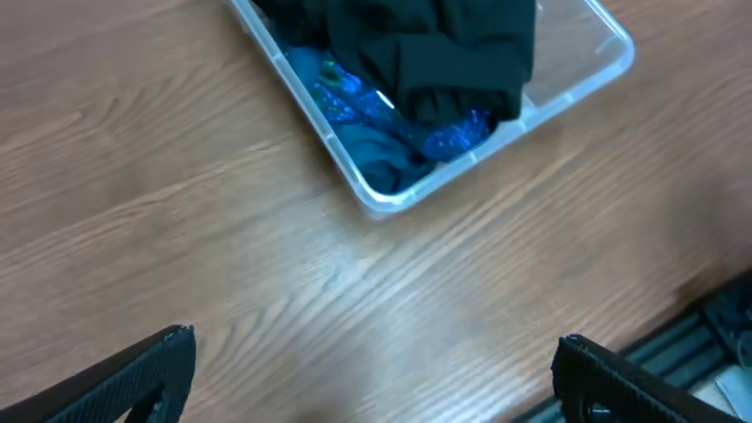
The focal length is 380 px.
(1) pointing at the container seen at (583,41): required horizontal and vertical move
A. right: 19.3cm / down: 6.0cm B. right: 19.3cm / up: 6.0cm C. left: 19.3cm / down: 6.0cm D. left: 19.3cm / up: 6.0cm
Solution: B
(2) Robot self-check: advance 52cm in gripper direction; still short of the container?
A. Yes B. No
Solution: B
